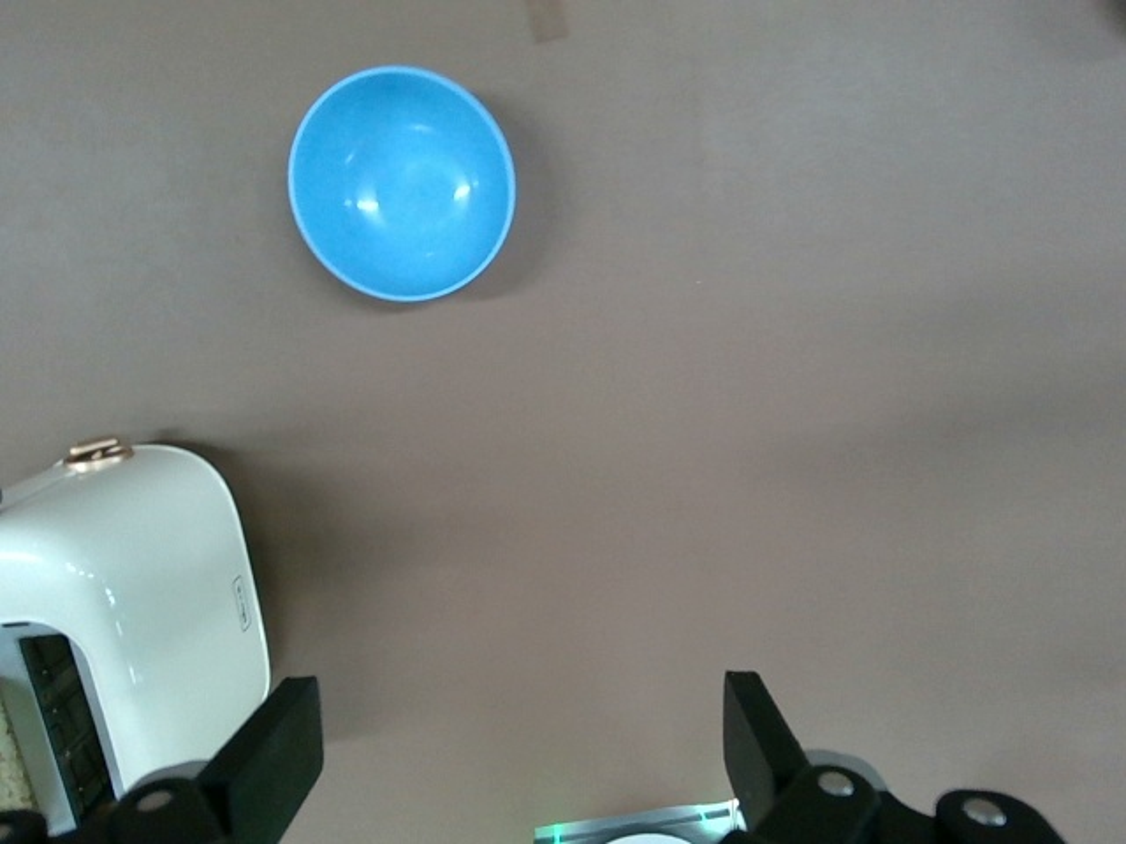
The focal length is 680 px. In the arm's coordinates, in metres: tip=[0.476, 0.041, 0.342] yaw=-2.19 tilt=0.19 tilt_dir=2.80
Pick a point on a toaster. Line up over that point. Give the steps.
Toaster: at (122, 618)
Where the gripper would land: (528, 388)
Error right in the picture: about -0.213 m
Error up in the picture: about -0.078 m
Picture right, in the arm's axes = (cos(yaw), sin(yaw)) = (cos(-2.19), sin(-2.19)) = (-0.580, -0.814)
Picture up, in the arm's axes = (-sin(yaw), cos(yaw)) = (0.814, -0.580)
Move = error right * picture right + error up * picture up = -0.213 * (-0.580, -0.814) + (-0.078) * (0.814, -0.580) = (0.060, 0.219) m
Goal = tip + move = (0.476, 0.041) + (0.060, 0.219) = (0.536, 0.260) m
Distance to move = sqrt(0.060^2 + 0.219^2) = 0.227 m
Already lined up (within 0.02 m)? 0.227 >= 0.02, so no
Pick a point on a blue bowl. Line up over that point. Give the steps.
Blue bowl: at (402, 181)
Where the gripper would land: (528, 388)
Error right in the picture: about -0.078 m
Error up in the picture: about 0.144 m
Picture right, in the arm's axes = (cos(yaw), sin(yaw)) = (cos(-2.19), sin(-2.19)) = (-0.580, -0.814)
Picture up, in the arm's axes = (-sin(yaw), cos(yaw)) = (0.814, -0.580)
Move = error right * picture right + error up * picture up = -0.078 * (-0.580, -0.814) + 0.144 * (0.814, -0.580) = (0.162, -0.020) m
Goal = tip + move = (0.476, 0.041) + (0.162, -0.020) = (0.638, 0.021) m
Distance to move = sqrt(0.162^2 + (-0.020)^2) = 0.163 m
Already lined up (within 0.02 m)? 0.163 >= 0.02, so no
